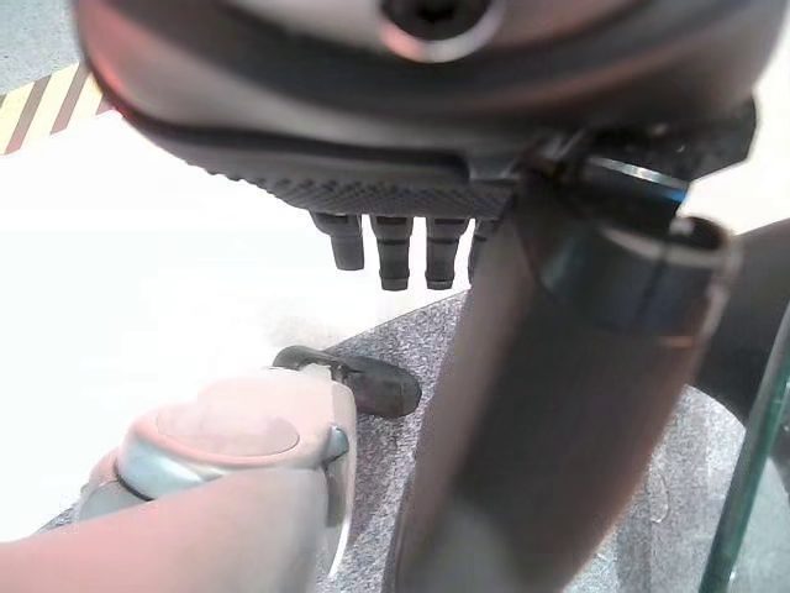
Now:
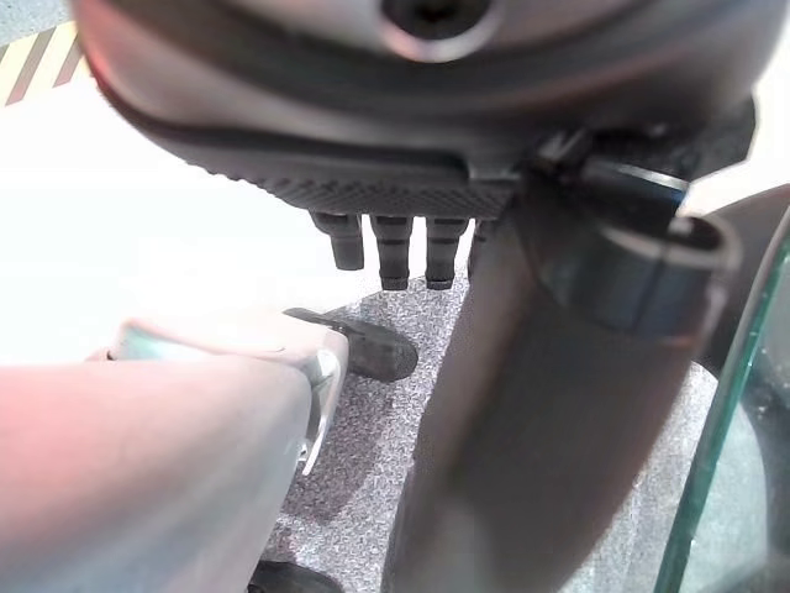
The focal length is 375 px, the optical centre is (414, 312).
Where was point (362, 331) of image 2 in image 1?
[362, 369]
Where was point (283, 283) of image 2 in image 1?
[281, 321]
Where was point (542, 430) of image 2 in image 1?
on the gripper
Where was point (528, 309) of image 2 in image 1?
on the gripper
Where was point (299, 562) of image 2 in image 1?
out of view
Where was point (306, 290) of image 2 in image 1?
[305, 327]
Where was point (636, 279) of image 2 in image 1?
on the gripper
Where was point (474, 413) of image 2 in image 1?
on the gripper
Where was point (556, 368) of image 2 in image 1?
on the gripper
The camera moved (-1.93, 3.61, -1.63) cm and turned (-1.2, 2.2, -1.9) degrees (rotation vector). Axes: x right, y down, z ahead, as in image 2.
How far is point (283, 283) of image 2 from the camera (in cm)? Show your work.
Match in image 1: (281, 321)
Lens distortion: small
With the camera's turn undone = (281, 321) rotated by (1.2, -2.2, 1.9) degrees = (264, 308)
Shift in y = 308 - 283 = 25 px
Pixels from centre = 308 - 312 = -4 px
Depth = (focal length × move down - pixels from centre × move ahead) / shift = (375 × 3.61 - (-4) × (-1.63)) / 25 = (1353.75 - 6.52) / 25 = 1347.23 / 25 = 53.9 cm
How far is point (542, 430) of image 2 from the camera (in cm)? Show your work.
Match in image 1: it moves with the camera, so can't triangulate
Depth by eye ≈ 6.8 cm
